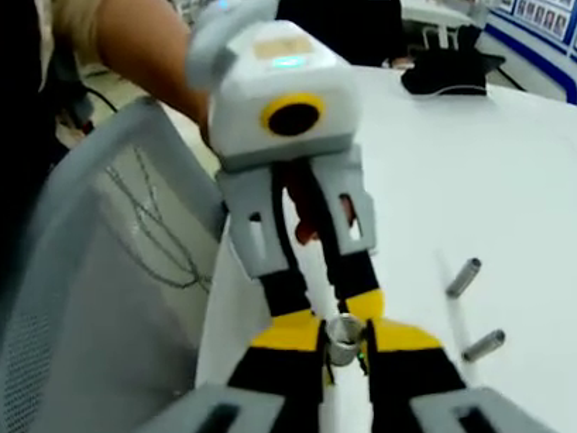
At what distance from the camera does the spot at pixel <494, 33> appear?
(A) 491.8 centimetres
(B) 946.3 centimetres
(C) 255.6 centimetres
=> (C) 255.6 centimetres
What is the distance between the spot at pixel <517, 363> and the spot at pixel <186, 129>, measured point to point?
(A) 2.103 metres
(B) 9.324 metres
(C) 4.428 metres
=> (A) 2.103 metres
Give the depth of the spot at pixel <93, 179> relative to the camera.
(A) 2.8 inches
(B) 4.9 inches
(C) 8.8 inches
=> (C) 8.8 inches
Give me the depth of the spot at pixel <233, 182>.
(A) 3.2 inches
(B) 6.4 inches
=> (B) 6.4 inches
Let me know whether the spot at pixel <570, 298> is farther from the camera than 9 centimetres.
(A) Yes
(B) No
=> (A) Yes
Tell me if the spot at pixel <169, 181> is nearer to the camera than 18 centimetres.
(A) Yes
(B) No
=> (B) No
